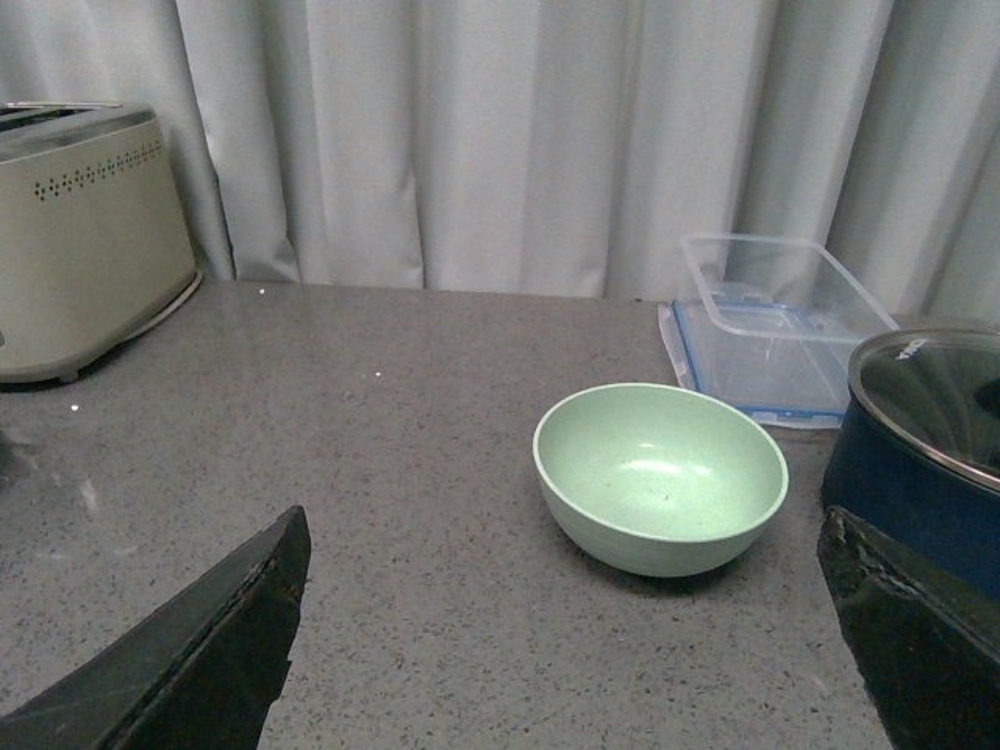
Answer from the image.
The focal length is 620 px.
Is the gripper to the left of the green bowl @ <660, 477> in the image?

Yes

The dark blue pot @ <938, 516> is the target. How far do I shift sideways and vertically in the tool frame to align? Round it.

Move the gripper 20 cm to the right and 13 cm down.

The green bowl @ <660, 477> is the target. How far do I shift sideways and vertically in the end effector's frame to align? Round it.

The sideways and vertical offset from the gripper's axis to the green bowl @ <660, 477> is 9 cm to the right and 18 cm down.

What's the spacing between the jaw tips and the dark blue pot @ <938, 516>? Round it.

Estimated at 28 cm.

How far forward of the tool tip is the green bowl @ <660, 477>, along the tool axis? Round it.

Looks like 24 cm.

